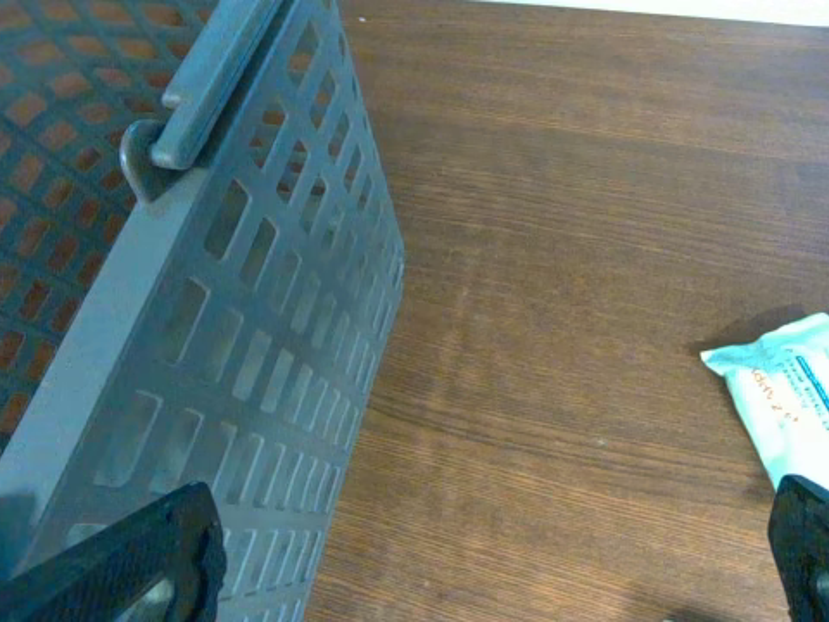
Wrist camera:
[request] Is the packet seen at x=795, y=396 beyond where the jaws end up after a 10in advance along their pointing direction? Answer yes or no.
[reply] No.
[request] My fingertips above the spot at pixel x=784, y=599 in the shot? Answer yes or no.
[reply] Yes.
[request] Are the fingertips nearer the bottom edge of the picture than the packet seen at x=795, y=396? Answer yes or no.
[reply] Yes.
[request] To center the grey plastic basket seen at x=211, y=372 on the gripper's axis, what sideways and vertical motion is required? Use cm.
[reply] Go 9.8cm left and 3.0cm down.
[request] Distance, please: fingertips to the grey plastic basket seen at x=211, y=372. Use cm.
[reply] Something like 13.6cm.
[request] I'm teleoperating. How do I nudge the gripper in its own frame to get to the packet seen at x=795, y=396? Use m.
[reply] It's 0.179m right, 0.123m down and 0.212m forward in the gripper's frame.
